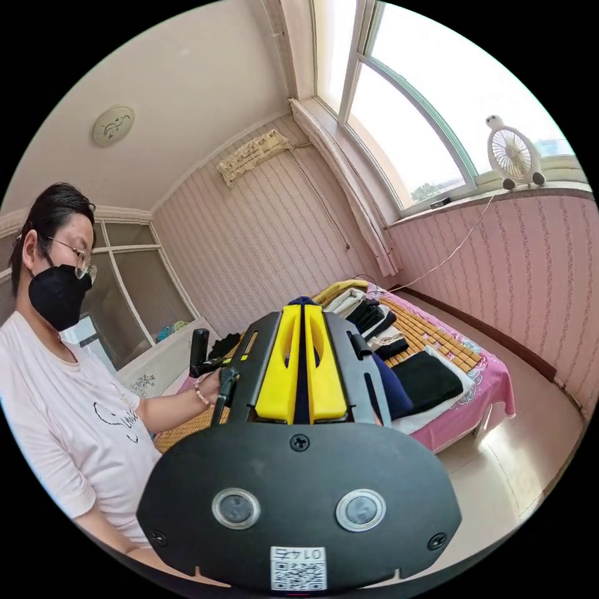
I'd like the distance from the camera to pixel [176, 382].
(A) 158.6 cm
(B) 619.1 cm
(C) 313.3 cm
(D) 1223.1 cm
(A) 158.6 cm
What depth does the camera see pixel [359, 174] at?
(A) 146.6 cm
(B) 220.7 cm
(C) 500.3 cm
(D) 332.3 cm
(A) 146.6 cm
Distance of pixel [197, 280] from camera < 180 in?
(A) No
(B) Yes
(B) Yes
